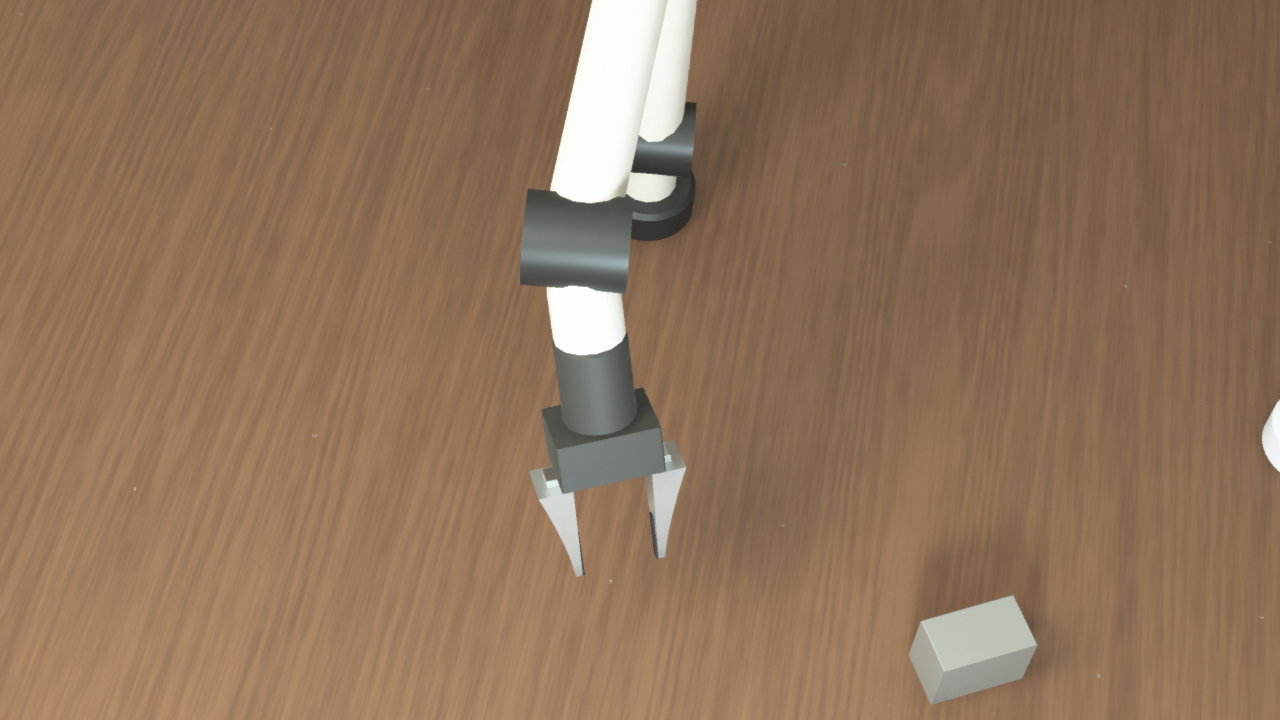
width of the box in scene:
0.3 ft
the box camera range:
5.1 ft
